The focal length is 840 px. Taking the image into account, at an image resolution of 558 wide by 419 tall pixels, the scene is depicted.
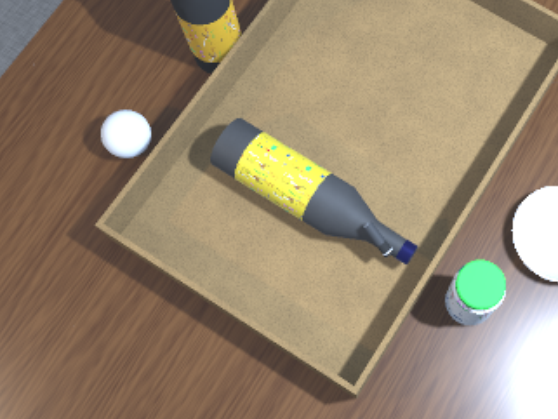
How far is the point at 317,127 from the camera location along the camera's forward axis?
121.1 cm

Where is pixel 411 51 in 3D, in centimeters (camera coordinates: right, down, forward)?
(19.8, -23.7, 123.2)

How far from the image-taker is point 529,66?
120.7 cm

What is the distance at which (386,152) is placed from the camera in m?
1.190

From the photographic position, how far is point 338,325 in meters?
1.127

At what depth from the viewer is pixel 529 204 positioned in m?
1.132

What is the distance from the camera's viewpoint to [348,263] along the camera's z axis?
1150 mm

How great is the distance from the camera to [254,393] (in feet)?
3.663

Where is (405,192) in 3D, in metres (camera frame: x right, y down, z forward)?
(0.180, -0.025, 1.171)

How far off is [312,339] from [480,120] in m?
0.397

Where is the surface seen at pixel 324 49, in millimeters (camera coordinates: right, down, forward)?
(69, -239, 1245)

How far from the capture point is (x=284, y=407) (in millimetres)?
1108

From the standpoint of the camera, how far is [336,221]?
3.612 ft
